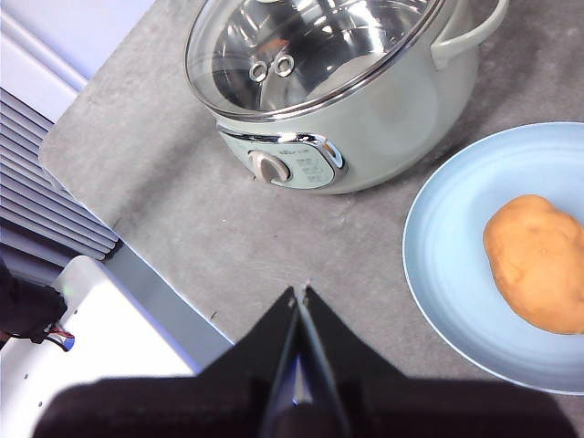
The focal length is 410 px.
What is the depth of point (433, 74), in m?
0.302
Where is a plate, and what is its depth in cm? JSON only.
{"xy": [447, 265], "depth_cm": 33.0}
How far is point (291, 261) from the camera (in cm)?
40.2
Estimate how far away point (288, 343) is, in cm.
9.9
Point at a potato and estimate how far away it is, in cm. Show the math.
Pixel: (538, 260)
Edge pixels: (533, 194), (533, 324)
Span in the image = 324 − 194 = 130 px
True span ≈ 8.5 cm
Distance from the camera = focal length × true span ÷ span in the image = 410 × 8.5 ÷ 130 = 26.8 cm
